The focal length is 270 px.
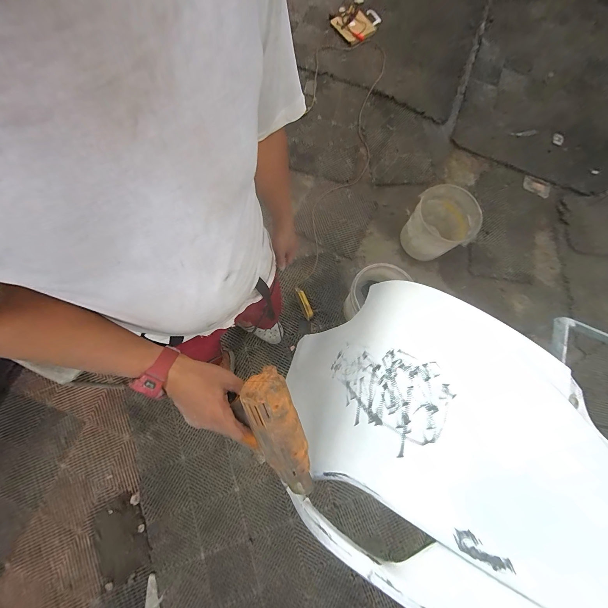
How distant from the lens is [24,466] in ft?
4.061

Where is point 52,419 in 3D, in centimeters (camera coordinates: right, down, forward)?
(-118.9, 54.7, 129.2)

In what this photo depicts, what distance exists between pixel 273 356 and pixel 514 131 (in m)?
1.994

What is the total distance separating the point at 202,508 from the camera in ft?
4.061

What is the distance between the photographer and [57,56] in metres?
0.144

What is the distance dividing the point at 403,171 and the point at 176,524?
222.9 centimetres

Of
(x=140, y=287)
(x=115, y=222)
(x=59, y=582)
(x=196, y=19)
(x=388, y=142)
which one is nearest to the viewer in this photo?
(x=196, y=19)

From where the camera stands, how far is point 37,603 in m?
1.134

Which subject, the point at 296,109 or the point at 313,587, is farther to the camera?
the point at 313,587

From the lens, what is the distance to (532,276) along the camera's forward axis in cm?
161.3

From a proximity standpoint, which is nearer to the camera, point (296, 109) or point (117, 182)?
point (117, 182)

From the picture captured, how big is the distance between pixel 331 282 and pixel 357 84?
4.501 feet

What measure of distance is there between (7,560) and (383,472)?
1.772 meters

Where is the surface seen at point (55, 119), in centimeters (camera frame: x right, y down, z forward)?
(-14.5, -10.8, 15.9)

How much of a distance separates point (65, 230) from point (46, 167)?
49 millimetres

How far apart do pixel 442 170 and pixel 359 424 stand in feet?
6.054

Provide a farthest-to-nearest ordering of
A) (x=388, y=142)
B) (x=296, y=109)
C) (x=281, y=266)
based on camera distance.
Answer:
(x=388, y=142) → (x=281, y=266) → (x=296, y=109)

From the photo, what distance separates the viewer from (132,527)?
1205 millimetres

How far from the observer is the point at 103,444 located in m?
1.292

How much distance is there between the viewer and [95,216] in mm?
214

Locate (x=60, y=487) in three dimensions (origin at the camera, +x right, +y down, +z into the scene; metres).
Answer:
(-1.102, 0.831, 1.238)

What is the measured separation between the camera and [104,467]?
4.165 ft
